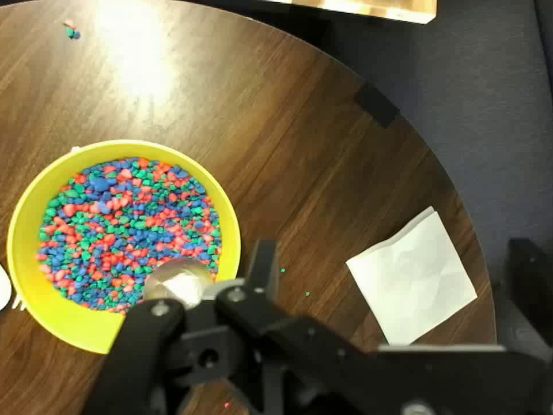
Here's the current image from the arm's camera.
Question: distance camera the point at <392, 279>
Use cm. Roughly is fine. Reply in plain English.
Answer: The distance from the camera to the point at <392, 279> is 46cm.

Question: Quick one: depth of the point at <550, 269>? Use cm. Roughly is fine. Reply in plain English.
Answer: The distance between the lens and the point at <550, 269> is 13cm.

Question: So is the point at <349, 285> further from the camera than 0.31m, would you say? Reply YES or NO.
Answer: YES

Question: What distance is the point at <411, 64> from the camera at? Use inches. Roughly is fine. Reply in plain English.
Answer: The camera sees the point at <411, 64> at a depth of 44in.

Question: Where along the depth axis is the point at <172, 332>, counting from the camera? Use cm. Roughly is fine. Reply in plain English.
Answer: Measured from the camera, the point at <172, 332> is 10cm away.

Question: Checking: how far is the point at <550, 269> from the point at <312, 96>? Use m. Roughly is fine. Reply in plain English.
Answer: The real-world distance between the point at <550, 269> and the point at <312, 96> is approximately 0.35m.

